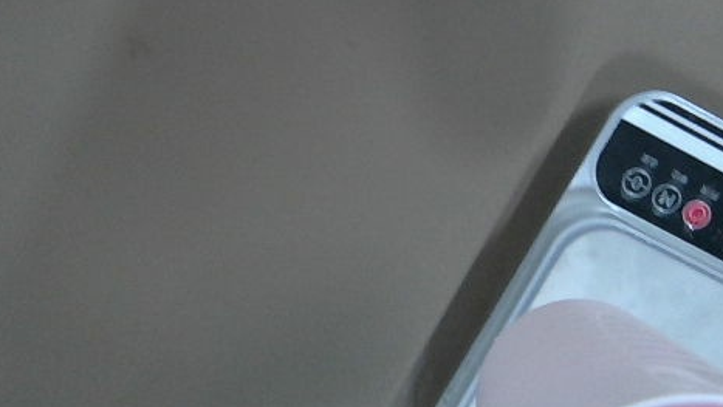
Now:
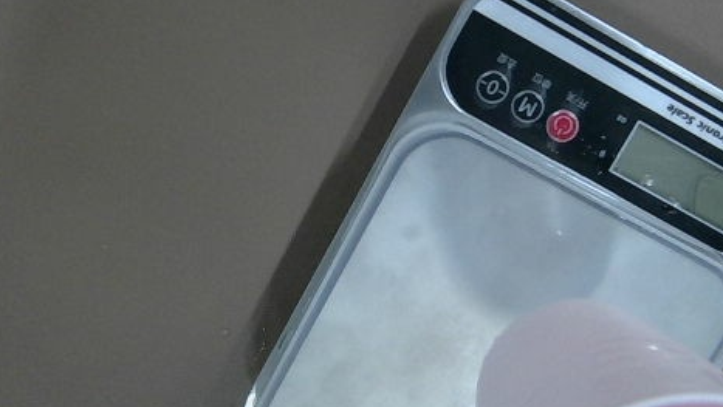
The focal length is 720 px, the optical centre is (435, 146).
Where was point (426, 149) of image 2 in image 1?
[583, 240]
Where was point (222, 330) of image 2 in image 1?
[391, 378]
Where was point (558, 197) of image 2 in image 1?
[696, 279]
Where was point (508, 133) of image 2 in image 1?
[650, 221]
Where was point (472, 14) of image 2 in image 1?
[621, 122]
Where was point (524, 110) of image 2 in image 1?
[663, 202]
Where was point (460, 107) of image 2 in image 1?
[608, 200]
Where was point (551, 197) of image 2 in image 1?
[691, 279]
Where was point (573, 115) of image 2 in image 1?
[706, 205]
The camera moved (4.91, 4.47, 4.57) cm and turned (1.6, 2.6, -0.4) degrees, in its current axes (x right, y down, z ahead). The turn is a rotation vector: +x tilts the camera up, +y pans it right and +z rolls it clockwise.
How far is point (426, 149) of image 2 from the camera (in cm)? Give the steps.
Same point in image 1: (583, 240)
Lens distortion: small
With the camera's turn undone = (583, 240) rotated by (-1.6, -2.6, 0.4) degrees = (549, 261)
Disparity in x = 549 − 426 = 123 px
Pixels from centre = 549 − 435 = 114 px
Depth = (focal length × move right − pixels from centre × move ahead) ÷ disparity = (720 × 4.91 − 114 × 4.57) ÷ 123 = (3535.2 − 520.98) ÷ 123 = 3014.22 ÷ 123 = 24.5 cm
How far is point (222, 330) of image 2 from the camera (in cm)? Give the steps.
Same point in image 1: (391, 378)
Lens distortion: small
With the camera's turn undone = (391, 378) rotated by (-1.6, -2.6, 0.4) degrees = (356, 401)
Disparity in x = 356 − 222 = 134 px
Pixels from centre = 356 − 435 = -79 px
Depth = (focal length × move right − pixels from centre × move ahead) ÷ disparity = (720 × 4.91 − (-79) × 4.57) ÷ 134 = (3535.2 − (-361.03)) ÷ 134 = 3896.23 ÷ 134 = 29.1 cm
